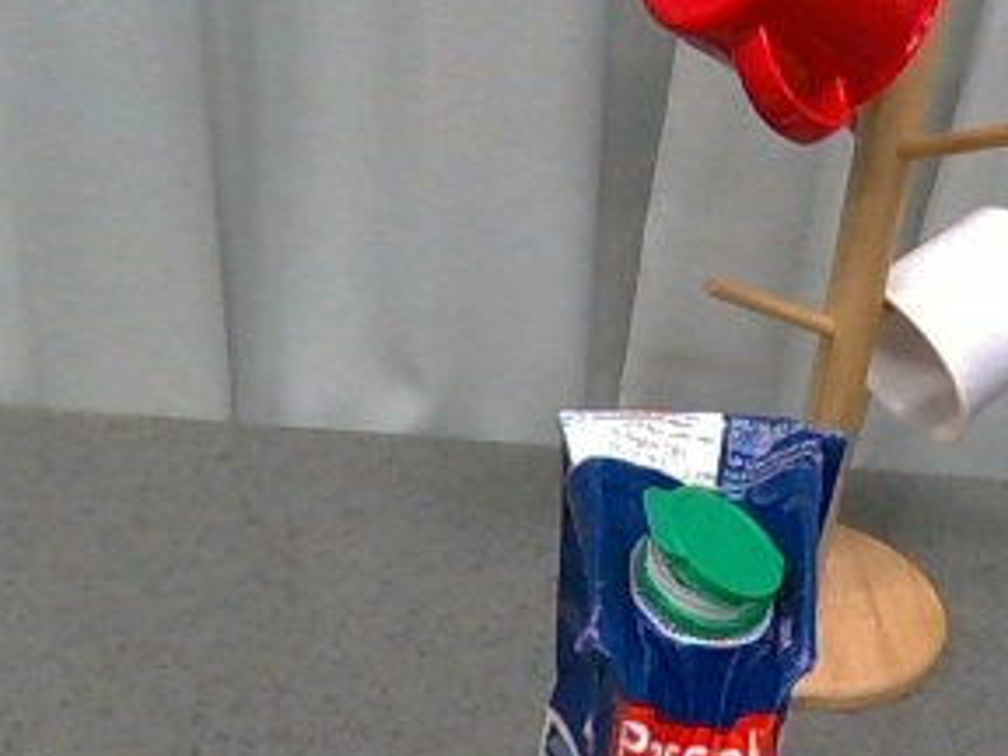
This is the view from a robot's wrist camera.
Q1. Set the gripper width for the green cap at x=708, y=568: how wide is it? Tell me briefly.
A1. Just about 3.1 cm.

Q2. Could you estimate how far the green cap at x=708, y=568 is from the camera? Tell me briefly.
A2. Roughly 28.8 cm from the viewpoint.

